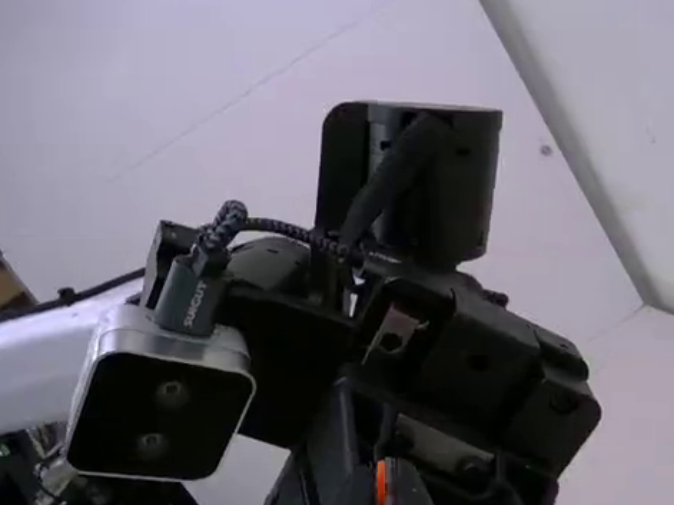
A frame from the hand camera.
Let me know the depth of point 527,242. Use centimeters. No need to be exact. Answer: About 87 cm.
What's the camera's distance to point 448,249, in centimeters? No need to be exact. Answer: Maybe 21 cm.
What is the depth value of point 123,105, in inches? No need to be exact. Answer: The depth is 32 in.
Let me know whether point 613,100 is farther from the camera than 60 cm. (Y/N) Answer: Y
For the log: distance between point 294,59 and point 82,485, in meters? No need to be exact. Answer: 1.83 m or so.
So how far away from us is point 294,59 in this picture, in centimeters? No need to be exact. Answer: Its depth is about 82 cm.
